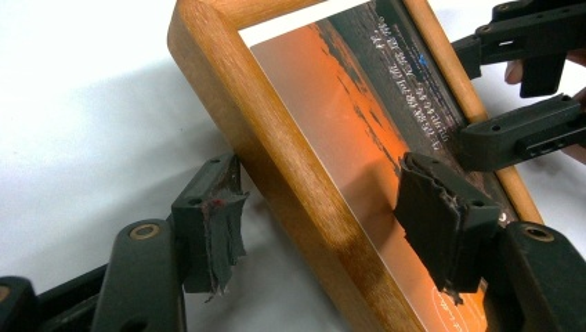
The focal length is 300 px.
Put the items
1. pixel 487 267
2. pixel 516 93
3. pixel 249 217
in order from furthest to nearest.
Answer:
1. pixel 516 93
2. pixel 249 217
3. pixel 487 267

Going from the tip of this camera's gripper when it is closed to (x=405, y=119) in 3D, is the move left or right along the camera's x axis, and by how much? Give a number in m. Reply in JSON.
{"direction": "right", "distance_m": 0.036}

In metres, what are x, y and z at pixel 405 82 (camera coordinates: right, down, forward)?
(0.048, -0.036, 0.128)

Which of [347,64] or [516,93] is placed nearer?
[347,64]

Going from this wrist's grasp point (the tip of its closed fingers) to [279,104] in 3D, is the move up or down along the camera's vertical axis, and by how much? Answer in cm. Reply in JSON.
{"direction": "up", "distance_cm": 2.5}

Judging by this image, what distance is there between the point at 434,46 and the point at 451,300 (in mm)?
112

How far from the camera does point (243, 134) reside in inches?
3.40

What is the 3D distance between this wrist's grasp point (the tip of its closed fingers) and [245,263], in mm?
41

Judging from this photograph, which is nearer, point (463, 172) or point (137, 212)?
point (137, 212)

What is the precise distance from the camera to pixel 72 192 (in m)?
0.103

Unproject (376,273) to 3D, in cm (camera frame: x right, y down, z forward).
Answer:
(2.5, 3.2, 9.0)

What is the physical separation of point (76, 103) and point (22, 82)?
1.9 centimetres

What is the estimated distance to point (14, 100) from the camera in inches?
4.29

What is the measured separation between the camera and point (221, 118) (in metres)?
0.090

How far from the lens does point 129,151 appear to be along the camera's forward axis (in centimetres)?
11.6

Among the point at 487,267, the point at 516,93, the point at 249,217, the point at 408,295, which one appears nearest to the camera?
the point at 487,267

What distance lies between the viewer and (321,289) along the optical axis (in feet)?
0.395

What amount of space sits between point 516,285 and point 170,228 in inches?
2.69

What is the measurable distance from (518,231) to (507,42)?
152 mm

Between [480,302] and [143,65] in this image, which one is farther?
[143,65]

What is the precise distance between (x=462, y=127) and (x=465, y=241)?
0.096 m

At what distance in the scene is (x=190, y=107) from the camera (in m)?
0.134

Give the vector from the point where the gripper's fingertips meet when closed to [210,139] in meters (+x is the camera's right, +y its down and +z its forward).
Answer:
(-0.046, -0.019, 0.018)

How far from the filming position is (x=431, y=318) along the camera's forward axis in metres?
0.105

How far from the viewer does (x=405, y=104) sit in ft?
0.408

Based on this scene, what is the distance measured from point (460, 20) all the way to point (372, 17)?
0.688 ft

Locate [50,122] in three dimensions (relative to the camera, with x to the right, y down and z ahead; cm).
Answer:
(-9.0, -1.6, 11.0)
